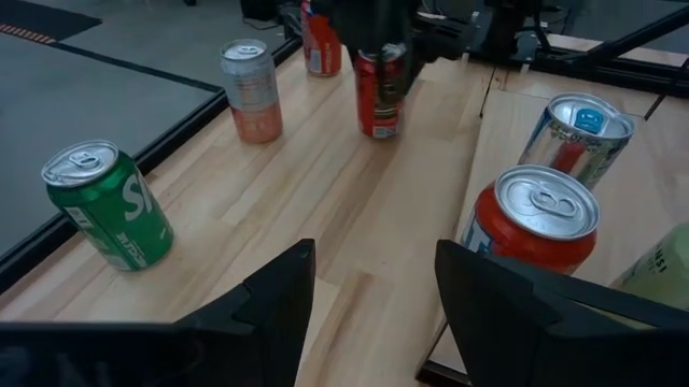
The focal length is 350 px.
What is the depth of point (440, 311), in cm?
32.2
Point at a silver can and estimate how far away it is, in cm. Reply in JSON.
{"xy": [582, 133], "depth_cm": 21.6}
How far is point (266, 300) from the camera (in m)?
0.07
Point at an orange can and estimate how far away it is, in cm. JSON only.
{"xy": [532, 225], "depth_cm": 18.1}
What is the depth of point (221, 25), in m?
2.79
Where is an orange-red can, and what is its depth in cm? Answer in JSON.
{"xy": [379, 101], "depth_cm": 43.6}
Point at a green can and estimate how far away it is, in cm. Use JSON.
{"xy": [99, 192], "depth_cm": 27.2}
